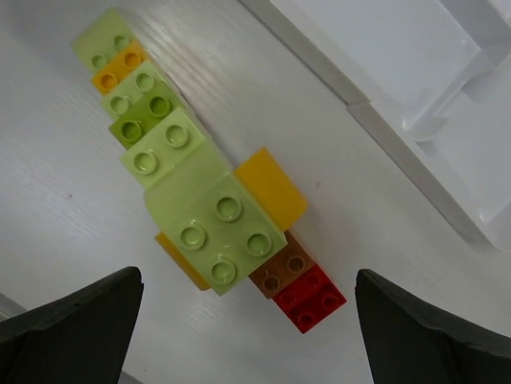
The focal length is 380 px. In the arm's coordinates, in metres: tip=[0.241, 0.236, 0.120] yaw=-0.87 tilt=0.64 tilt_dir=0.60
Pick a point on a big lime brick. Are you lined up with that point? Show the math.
Big lime brick: pixel (220, 226)
Where the gripper would land if lowered straight down: (246, 276)
Gap right in the image ≈ -0.009 m
Gap up in the image ≈ 0.023 m
Image right, in the arm's axes = (cos(yaw), sin(yaw)) = (cos(-0.87), sin(-0.87)) = (0.645, -0.764)
Image up, in the arm's axes = (-sin(yaw), cos(yaw)) = (0.764, 0.645)
Move = gap right * image right + gap up * image up = -0.009 * (0.645, -0.764) + 0.023 * (0.764, 0.645) = (0.012, 0.022) m
Goal = tip + move = (0.241, 0.236) + (0.012, 0.022) = (0.253, 0.258) m
Length of the move = sqrt(0.012^2 + 0.022^2) = 0.025 m
Lined up (within 0.02 m)? 0.025 >= 0.02, so no
